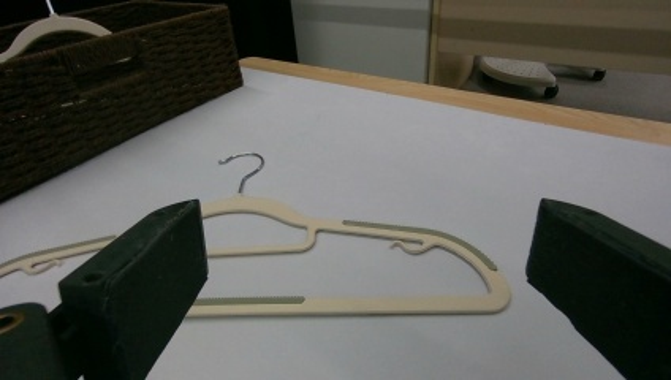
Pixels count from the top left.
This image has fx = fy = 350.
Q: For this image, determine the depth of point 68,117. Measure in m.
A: 0.380 metres
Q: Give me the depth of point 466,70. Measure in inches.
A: 72.7 inches
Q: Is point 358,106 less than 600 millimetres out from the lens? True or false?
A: True
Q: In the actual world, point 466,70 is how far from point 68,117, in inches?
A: 73.4 inches
